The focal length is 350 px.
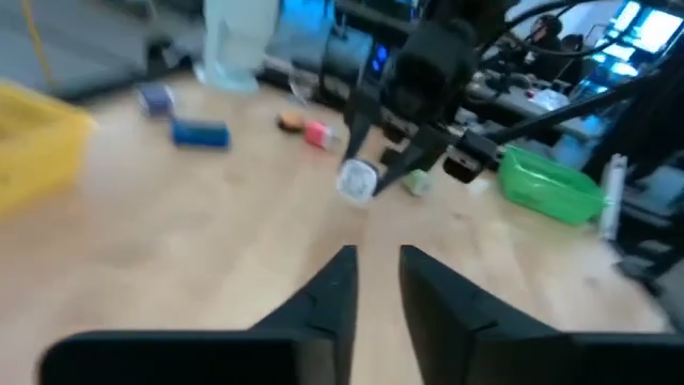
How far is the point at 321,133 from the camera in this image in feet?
1.58

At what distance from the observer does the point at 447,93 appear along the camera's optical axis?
29.9 centimetres

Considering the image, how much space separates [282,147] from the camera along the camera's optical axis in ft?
1.51

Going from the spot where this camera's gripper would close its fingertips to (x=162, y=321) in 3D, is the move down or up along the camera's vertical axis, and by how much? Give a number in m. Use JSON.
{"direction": "down", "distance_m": 0.061}

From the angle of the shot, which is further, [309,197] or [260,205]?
[309,197]

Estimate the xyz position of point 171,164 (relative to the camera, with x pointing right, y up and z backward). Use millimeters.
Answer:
(-178, 33, -355)

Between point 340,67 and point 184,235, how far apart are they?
0.22 meters

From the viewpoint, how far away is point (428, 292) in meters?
0.08

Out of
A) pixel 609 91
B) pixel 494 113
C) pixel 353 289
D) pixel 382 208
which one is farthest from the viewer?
pixel 494 113

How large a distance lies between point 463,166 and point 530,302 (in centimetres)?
15.9

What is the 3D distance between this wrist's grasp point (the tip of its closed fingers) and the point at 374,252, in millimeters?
236

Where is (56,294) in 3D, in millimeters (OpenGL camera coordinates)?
(-177, -61, -210)

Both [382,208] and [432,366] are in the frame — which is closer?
[432,366]

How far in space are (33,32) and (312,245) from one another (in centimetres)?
319.8

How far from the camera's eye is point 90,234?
25.4 centimetres

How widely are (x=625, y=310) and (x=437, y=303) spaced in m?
0.46

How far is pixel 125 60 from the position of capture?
253.1 cm

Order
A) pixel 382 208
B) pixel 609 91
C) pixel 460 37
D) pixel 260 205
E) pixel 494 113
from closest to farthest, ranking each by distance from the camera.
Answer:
1. pixel 460 37
2. pixel 260 205
3. pixel 382 208
4. pixel 609 91
5. pixel 494 113

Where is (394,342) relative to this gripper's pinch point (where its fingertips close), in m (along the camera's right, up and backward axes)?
(0.028, -0.092, -0.152)

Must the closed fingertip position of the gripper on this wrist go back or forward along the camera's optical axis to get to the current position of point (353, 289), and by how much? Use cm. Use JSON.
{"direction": "back", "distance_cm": 3.3}

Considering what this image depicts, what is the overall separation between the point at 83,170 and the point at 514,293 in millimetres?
431

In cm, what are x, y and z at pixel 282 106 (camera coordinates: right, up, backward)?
(-10.3, 14.9, -57.7)

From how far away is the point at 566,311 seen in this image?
361mm

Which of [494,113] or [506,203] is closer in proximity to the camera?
[506,203]

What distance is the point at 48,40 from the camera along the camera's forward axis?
2.38m

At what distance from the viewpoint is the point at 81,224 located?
259mm

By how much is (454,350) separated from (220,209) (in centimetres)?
29.2
